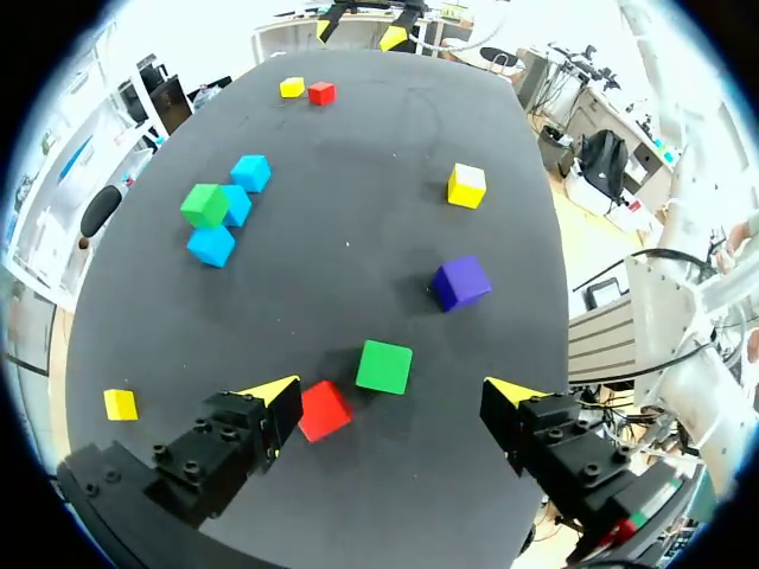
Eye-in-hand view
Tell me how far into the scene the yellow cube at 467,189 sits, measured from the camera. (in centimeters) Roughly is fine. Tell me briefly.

In camera coordinates, the yellow cube at 467,189 has a depth of 21 cm.

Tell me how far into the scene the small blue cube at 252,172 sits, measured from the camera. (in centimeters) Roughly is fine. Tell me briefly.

In camera coordinates, the small blue cube at 252,172 has a depth of 20 cm.

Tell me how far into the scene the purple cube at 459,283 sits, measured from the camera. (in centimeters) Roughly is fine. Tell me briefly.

In camera coordinates, the purple cube at 459,283 has a depth of 17 cm.

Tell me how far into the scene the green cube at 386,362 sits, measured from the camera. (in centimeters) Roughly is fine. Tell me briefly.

In camera coordinates, the green cube at 386,362 has a depth of 15 cm.

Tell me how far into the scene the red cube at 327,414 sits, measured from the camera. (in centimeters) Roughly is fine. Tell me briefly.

In camera coordinates, the red cube at 327,414 has a depth of 13 cm.

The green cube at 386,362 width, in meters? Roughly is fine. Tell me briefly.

The width across the green cube at 386,362 works out to 0.03 m.

